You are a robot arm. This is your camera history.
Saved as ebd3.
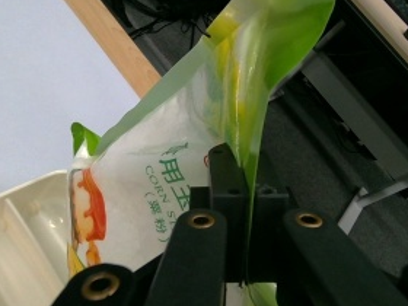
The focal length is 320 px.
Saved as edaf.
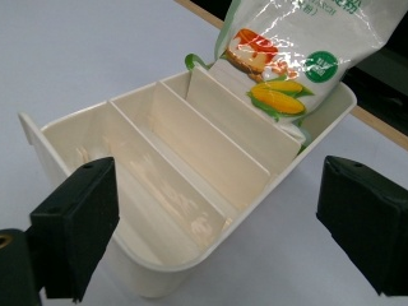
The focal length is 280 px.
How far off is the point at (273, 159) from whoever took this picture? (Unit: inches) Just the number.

10.0

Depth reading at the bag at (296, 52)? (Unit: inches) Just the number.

9.1

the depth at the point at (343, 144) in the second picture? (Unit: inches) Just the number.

13.9

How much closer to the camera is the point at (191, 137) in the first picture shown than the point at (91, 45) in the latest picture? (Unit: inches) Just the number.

8.4

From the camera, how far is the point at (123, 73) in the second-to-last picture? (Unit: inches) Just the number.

17.3

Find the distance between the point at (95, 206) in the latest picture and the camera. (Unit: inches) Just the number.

3.0

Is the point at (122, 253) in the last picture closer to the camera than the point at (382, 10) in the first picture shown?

yes

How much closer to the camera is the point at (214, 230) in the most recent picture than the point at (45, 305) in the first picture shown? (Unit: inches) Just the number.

2.7

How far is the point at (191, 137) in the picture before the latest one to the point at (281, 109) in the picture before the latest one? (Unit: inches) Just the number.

69.2

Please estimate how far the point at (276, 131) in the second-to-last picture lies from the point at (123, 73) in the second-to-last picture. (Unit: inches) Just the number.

53.2

